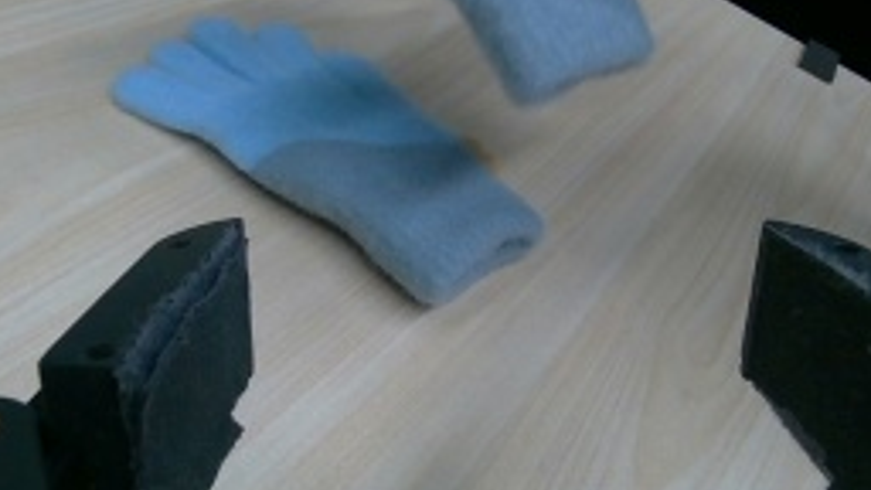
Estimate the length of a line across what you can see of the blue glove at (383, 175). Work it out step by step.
Actual span: about 13.3 cm
Edge pixels: (177, 41), (513, 260)
Apparent span = sqrt((513 - 177)^2 + (260 - 41)^2) = 401 px
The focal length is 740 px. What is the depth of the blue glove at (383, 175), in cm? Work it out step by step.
Distance from the camera = focal length * actual span / apparent span = 740 * 13.3 / 401 = 24.5 cm
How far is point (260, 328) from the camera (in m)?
0.183
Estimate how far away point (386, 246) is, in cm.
19.4
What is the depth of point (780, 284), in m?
0.093
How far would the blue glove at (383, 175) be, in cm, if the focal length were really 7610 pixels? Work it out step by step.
Distance from the camera = focal length * actual span / apparent span = 7610 * 13.3 / 401 = 252.4 cm
